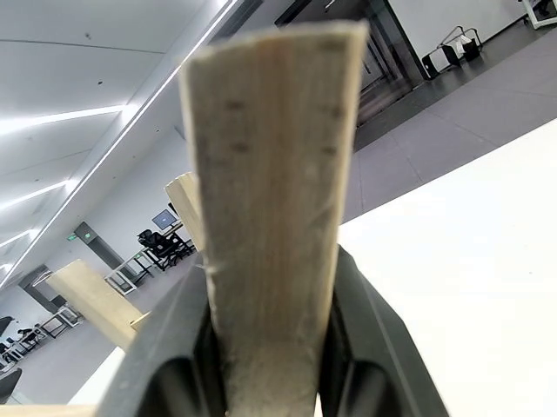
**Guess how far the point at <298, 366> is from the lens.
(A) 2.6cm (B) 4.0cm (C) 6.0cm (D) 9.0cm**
C

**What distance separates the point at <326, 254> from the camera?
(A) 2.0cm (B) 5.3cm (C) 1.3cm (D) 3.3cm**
B

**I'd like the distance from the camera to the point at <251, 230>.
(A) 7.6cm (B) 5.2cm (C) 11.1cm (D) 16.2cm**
B

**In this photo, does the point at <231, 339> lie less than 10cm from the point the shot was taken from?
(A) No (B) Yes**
B

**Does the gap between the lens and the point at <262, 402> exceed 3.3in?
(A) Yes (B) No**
B

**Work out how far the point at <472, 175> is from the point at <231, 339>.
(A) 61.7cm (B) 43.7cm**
B

